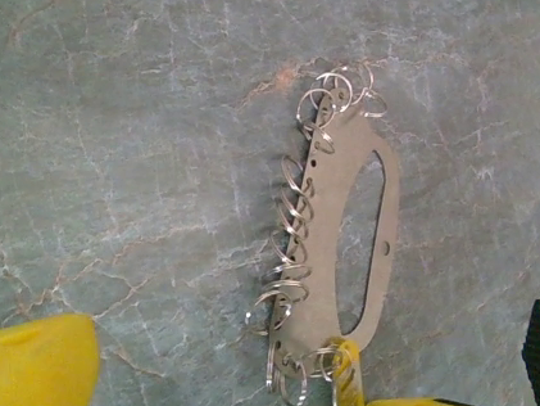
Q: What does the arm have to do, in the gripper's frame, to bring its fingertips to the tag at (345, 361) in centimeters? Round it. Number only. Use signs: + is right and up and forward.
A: +2, -14, +11
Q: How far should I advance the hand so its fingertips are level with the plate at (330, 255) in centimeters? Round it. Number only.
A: 14
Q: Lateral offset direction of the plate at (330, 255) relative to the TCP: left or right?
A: right
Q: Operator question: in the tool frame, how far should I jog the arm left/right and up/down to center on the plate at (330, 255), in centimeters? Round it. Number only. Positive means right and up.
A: +1, -10
